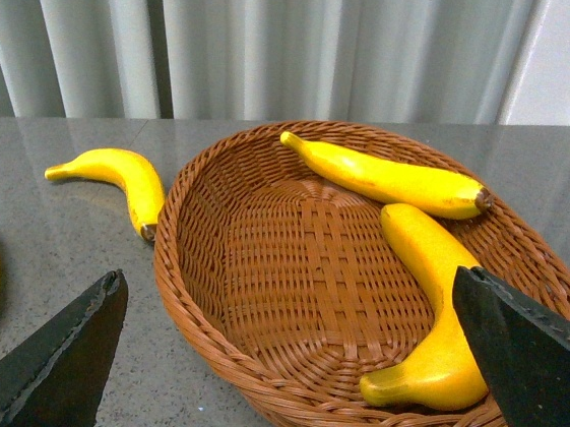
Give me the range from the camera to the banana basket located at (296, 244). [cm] 34.7 centimeters
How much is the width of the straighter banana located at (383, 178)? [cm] 4.0 centimeters
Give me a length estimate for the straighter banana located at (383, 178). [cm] 17.8 centimeters
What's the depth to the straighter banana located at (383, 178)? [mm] 367 millimeters
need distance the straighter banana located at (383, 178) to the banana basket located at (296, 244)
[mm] 102 millimeters
